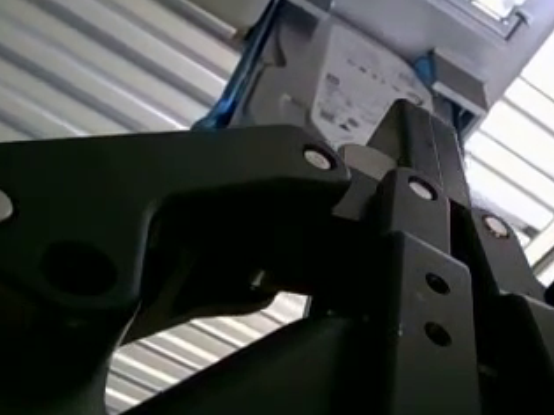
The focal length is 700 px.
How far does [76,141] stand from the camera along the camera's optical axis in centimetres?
9.2

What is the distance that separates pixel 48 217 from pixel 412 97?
0.878ft

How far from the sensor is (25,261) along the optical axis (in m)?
0.07

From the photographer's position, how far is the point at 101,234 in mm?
79

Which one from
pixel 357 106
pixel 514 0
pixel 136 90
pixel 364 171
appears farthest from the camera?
pixel 136 90

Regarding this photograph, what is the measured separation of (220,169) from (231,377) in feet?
0.11

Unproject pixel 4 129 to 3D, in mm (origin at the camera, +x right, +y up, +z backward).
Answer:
(-157, 46, -431)

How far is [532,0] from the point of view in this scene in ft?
1.07

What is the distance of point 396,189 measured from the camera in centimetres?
11.4

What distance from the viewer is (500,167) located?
39.8cm

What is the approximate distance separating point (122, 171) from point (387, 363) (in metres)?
0.04

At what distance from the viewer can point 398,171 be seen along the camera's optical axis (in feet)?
0.39

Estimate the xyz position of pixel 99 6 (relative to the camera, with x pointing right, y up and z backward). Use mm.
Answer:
(-92, 106, -377)

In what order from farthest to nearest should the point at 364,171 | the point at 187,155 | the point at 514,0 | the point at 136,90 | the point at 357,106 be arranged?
the point at 136,90
the point at 514,0
the point at 357,106
the point at 364,171
the point at 187,155

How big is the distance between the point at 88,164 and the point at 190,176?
13 mm

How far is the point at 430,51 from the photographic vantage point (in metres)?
0.35

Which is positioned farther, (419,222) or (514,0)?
(514,0)

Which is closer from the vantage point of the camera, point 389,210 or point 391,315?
point 391,315

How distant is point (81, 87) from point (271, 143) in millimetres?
321

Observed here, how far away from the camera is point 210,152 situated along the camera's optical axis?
0.10m

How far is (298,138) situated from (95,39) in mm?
302

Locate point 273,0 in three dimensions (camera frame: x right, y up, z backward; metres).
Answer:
(-0.001, 0.096, -0.322)
